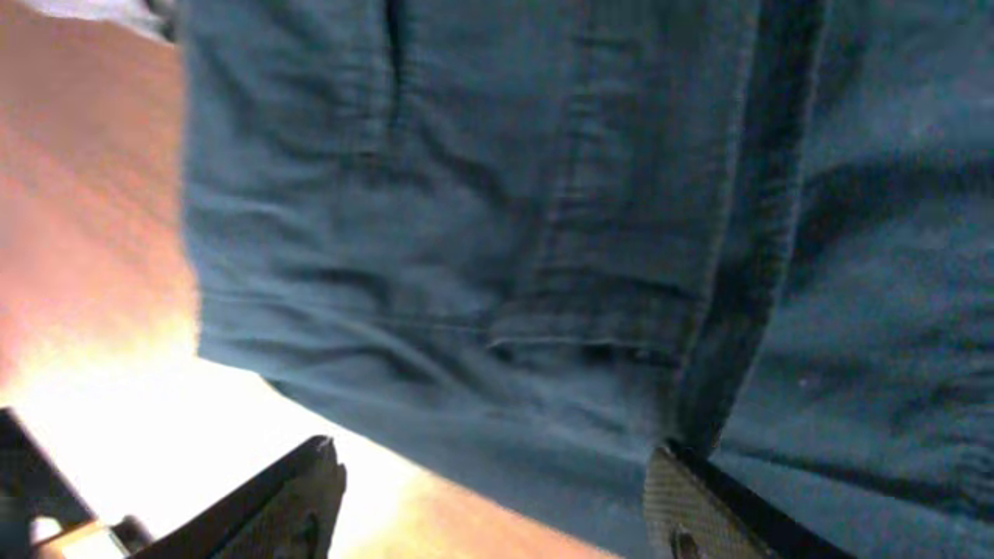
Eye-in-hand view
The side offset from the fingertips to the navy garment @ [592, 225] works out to 2.5 cm right.
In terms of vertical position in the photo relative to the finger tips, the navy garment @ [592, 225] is further up.
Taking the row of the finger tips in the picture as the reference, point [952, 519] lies below it.
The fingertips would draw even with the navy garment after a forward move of 4.9 cm.
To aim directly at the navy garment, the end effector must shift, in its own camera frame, up.
